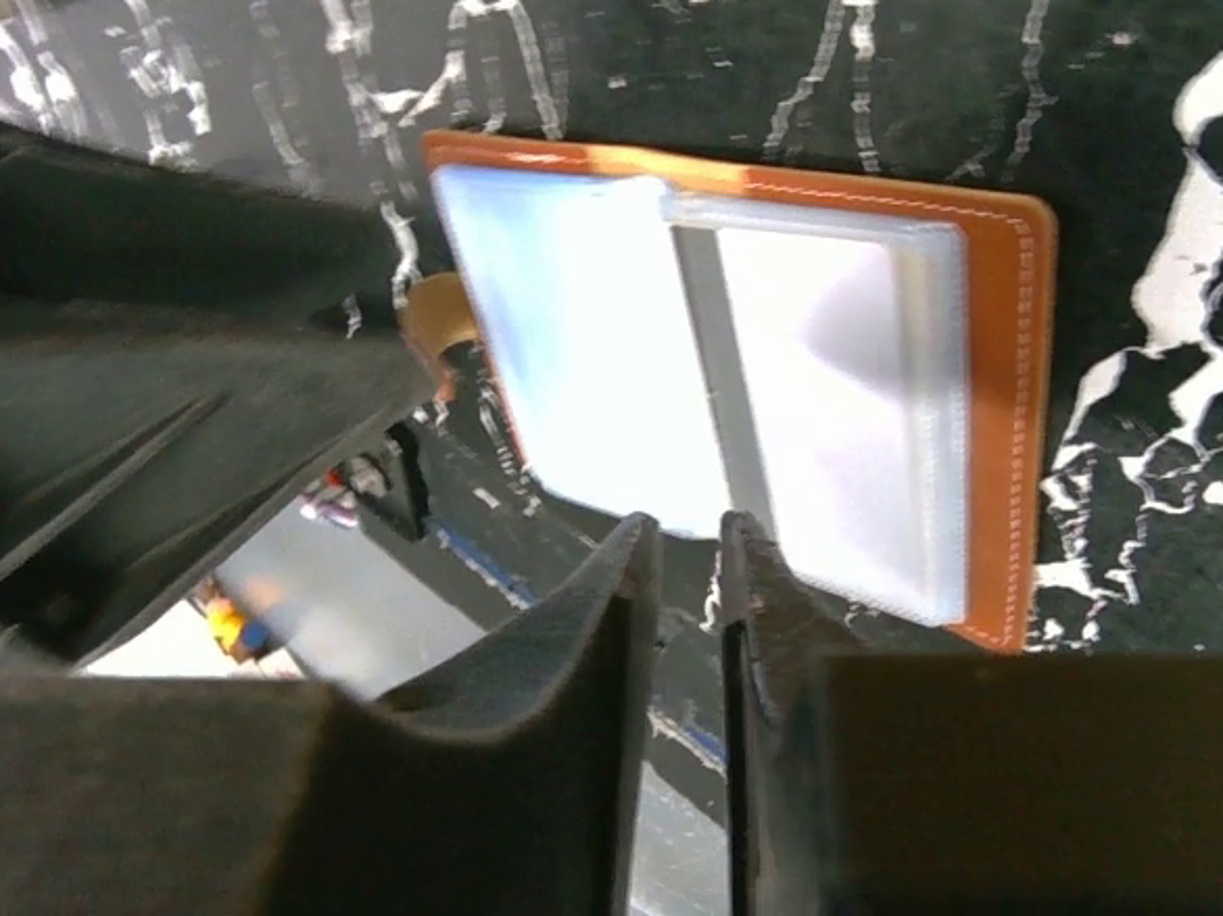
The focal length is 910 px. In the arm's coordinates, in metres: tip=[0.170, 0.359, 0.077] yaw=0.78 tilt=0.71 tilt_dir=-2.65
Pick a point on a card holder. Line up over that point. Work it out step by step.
Card holder: pixel (764, 330)
Spot straight below the gripper: (844, 392)
Gap right in the image ≈ -0.019 m
Gap up in the image ≈ 0.008 m
Image right, in the arm's axes = (cos(yaw), sin(yaw)) = (cos(0.78), sin(0.78)) = (0.711, 0.703)
Image up, in the arm's axes = (-sin(yaw), cos(yaw)) = (-0.703, 0.711)
Move = gap right × image right + gap up × image up = -0.019 × (0.711, 0.703) + 0.008 × (-0.703, 0.711) = (-0.019, -0.008) m
Goal = tip + move = (0.170, 0.359) + (-0.019, -0.008) = (0.151, 0.351) m
Distance to move = √((-0.019)² + (-0.008)²) = 0.021 m
Lined up before moving (within 0.02 m)? 0.021 ≥ 0.02, so no
